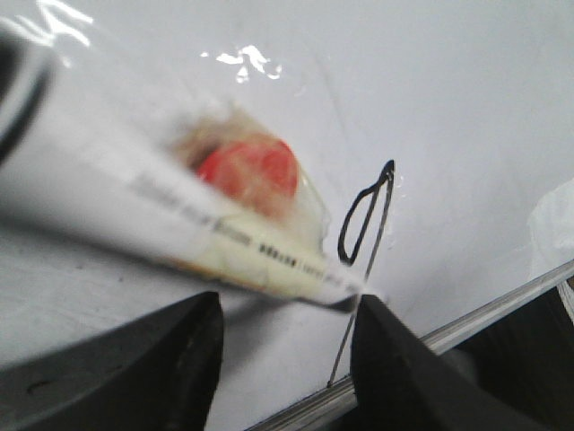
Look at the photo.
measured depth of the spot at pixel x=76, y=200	86 mm
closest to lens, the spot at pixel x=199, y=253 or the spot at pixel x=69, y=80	The spot at pixel x=69, y=80
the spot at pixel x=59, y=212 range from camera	84 mm
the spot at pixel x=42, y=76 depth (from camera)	71 mm
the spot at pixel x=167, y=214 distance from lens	98 mm
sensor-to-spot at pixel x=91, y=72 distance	73 mm
